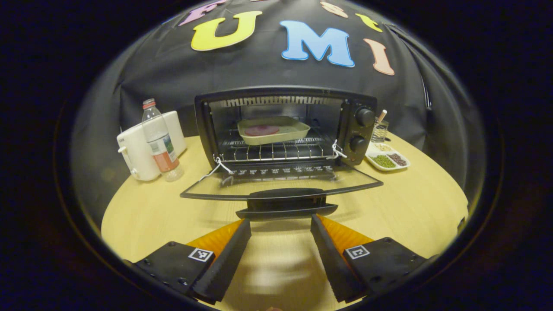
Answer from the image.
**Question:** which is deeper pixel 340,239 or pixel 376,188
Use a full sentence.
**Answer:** Between pixel 340,239 and pixel 376,188, the object deeper in the scene is pixel 376,188.

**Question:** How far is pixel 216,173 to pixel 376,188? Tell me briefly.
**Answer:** The estimated distance from pixel 376,188 to pixel 216,173 is 35.8cm.

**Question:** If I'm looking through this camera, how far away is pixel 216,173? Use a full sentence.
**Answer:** From where the picture was taken, pixel 216,173 is about 29.5cm away.

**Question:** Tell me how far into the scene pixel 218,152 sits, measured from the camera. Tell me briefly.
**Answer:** In this image, the depth of pixel 218,152 is roughly 26.6cm.

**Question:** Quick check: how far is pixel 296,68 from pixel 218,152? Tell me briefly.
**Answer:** Measured in 3D, the distance from pixel 296,68 to pixel 218,152 is 47.8cm.

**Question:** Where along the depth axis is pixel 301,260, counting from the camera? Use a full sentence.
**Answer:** The distance between the camera and pixel 301,260 comes out to 12.7cm.

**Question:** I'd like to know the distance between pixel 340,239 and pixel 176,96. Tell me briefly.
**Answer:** The 3D distance between pixel 340,239 and pixel 176,96 comes to 71.2cm.

